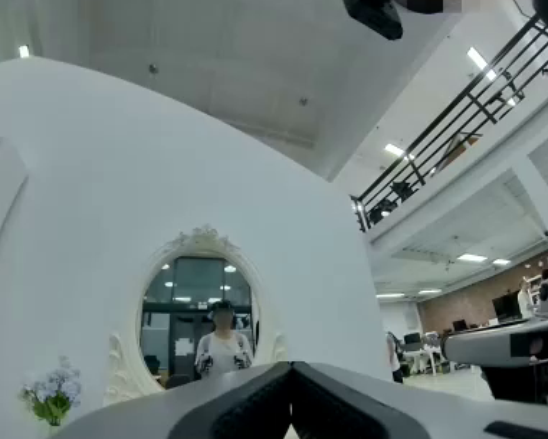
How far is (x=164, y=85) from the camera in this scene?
13.544 ft

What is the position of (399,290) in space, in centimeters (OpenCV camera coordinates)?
(383.7, 207.8, 578.5)

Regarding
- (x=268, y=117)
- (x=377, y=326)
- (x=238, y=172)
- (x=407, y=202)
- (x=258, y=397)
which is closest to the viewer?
(x=258, y=397)

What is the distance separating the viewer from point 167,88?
13.760 feet

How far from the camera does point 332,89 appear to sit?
4268mm

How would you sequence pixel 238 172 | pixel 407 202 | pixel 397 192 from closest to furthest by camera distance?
pixel 238 172 → pixel 407 202 → pixel 397 192

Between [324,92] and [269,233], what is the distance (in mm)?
4476

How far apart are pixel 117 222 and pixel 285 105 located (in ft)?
15.483

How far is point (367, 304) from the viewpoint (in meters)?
1.011

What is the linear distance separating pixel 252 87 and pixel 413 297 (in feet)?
25.062

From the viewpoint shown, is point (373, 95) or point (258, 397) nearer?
point (258, 397)

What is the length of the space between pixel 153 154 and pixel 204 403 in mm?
1256

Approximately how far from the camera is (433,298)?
6.474 metres

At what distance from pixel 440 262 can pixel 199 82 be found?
686.5 centimetres

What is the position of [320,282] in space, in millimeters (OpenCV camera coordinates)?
(216, 295, 972)

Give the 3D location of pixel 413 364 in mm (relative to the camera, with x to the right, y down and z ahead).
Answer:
(4248, 4304, 4911)

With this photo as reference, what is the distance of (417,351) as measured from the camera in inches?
195.52

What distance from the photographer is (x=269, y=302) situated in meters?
0.813

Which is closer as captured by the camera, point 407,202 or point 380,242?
point 407,202

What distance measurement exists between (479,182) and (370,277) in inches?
108.01

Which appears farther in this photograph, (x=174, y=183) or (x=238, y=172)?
(x=238, y=172)

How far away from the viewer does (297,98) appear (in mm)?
4531

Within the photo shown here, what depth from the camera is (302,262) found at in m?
1.005
